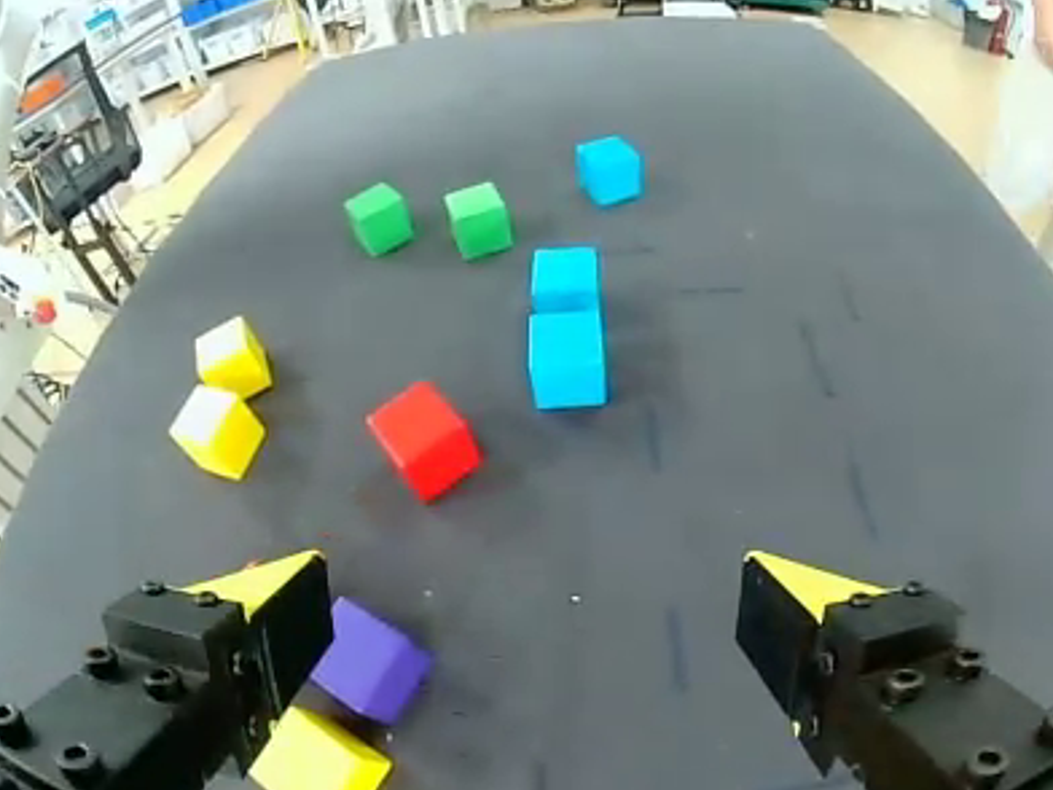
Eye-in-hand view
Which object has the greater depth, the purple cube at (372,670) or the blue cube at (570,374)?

It's the blue cube.

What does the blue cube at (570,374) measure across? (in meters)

The blue cube at (570,374): about 0.029 meters.

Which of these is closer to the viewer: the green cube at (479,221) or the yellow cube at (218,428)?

The closer one is the yellow cube.

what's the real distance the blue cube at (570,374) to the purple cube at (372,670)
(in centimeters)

Around 13.6 centimeters.

